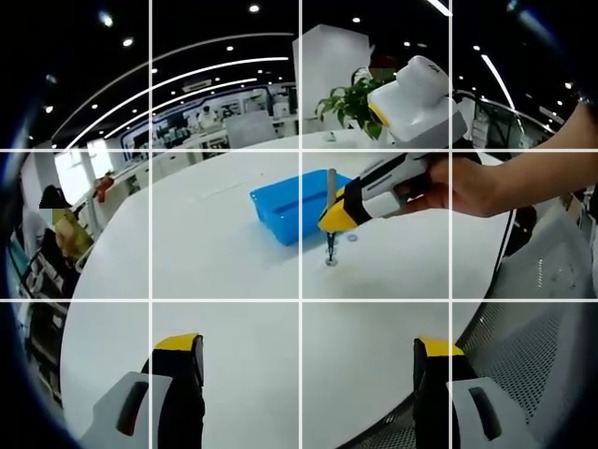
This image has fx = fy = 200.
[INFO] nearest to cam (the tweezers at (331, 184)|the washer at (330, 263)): the tweezers
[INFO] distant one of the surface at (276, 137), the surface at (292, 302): the surface at (276, 137)
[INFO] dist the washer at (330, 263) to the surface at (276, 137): 174.3 centimeters
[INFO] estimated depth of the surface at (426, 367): 6.3 centimeters
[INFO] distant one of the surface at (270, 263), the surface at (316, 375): the surface at (270, 263)
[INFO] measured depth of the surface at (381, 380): 14.0 centimeters
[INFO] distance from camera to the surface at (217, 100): 391.2 centimeters
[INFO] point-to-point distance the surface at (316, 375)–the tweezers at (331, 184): 19.1 centimeters
